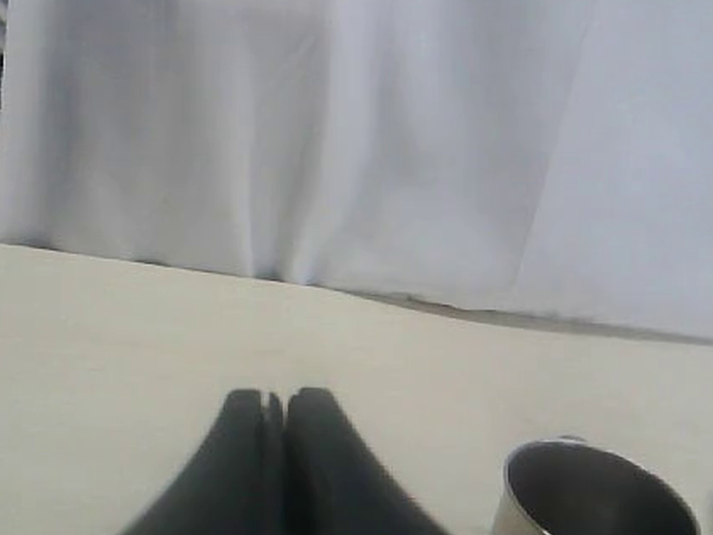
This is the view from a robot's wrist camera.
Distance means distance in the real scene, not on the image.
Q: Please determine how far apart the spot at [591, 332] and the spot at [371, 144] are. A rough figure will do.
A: 25 centimeters
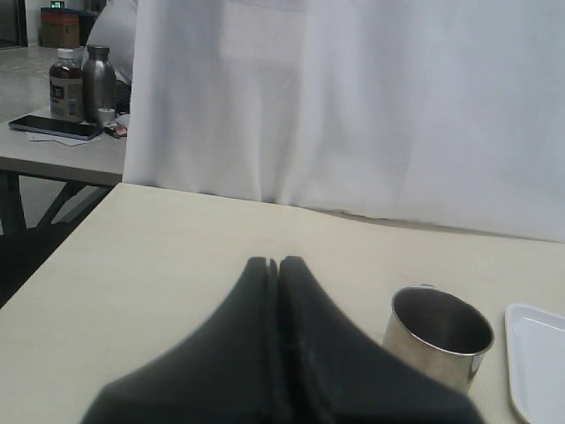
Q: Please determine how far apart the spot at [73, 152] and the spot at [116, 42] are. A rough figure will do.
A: 39 centimeters
